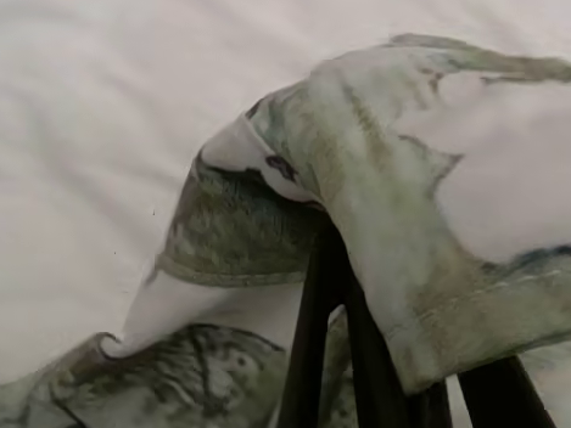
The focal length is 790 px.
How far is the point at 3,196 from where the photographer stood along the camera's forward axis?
0.412m

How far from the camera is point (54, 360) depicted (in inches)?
14.52

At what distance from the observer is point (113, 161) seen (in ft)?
1.451

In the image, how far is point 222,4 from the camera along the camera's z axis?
0.526 meters

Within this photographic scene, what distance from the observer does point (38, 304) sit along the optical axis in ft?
1.262

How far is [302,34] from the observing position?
20.91 inches

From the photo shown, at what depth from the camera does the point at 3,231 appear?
40.0 cm

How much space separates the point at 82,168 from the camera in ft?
1.423
